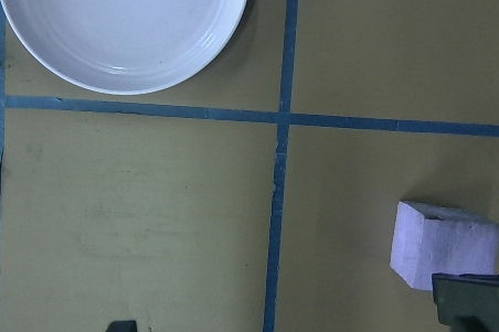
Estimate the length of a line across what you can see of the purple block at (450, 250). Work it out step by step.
Actual size ≈ 7.8 cm
Edge pixels: (393, 242), (495, 257)
Size in pixels = √((495 − 393)² + (257 − 242)²) = 103 px
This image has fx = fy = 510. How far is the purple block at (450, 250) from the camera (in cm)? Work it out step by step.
Distance from the camera = focal length × actual size / size in pixels = 510 × 7.8 / 103 = 38.6 cm
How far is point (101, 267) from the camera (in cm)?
44.0
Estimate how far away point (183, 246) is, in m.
0.44
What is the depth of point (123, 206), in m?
0.44
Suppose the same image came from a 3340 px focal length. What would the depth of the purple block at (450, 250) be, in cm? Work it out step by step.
Distance from the camera = focal length × actual size / size in pixels = 3340 × 7.8 / 103 = 252.9 cm
